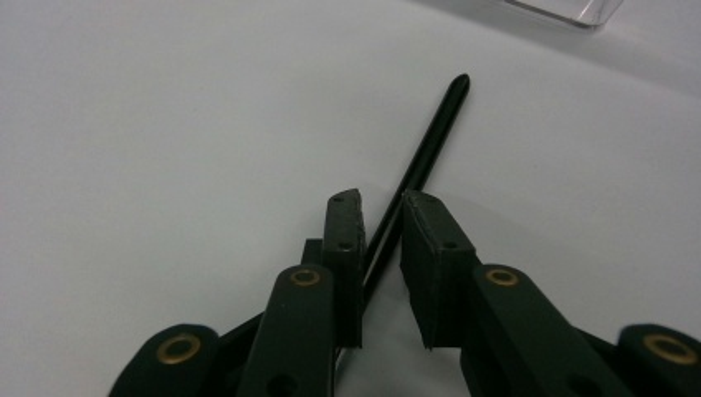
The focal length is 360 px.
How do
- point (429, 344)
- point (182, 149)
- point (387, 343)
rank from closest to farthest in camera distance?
point (429, 344) → point (387, 343) → point (182, 149)

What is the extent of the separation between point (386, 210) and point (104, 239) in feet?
0.30

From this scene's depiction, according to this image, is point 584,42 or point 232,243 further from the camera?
point 584,42

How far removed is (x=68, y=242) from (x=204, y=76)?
0.07m

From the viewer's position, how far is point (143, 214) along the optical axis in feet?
0.39

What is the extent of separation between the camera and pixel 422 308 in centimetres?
7.8

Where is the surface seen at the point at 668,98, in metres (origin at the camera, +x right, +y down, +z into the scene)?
(0.116, -0.036, 0.130)

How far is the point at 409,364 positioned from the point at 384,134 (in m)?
0.07

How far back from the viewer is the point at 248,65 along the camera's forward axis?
14.1cm

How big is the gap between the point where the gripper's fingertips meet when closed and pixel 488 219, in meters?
0.04

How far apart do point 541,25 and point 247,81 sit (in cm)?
12.0

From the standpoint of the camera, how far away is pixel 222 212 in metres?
0.12

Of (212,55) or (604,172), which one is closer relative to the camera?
(604,172)

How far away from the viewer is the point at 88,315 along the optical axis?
0.11 m

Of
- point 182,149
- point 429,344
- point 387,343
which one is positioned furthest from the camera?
point 182,149

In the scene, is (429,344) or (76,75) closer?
(429,344)

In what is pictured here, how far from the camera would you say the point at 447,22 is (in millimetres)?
147

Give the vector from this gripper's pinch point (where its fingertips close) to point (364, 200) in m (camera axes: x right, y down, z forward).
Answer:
(-0.004, -0.006, 0.004)

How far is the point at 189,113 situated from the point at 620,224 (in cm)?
15.2

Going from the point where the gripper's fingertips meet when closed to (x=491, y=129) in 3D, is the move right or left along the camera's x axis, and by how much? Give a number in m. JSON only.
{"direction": "right", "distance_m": 0.042}

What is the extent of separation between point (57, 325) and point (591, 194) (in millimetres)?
171

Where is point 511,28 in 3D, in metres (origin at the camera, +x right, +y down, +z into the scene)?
(0.066, -0.068, 0.144)

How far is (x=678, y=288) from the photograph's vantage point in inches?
4.15

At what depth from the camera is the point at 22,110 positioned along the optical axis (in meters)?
0.14

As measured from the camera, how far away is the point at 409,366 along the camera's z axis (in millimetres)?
100

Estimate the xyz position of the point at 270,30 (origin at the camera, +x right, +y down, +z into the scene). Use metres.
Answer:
(-0.033, -0.069, 0.147)

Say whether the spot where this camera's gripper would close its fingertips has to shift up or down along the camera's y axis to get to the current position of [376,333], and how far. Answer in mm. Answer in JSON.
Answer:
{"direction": "down", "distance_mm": 33}
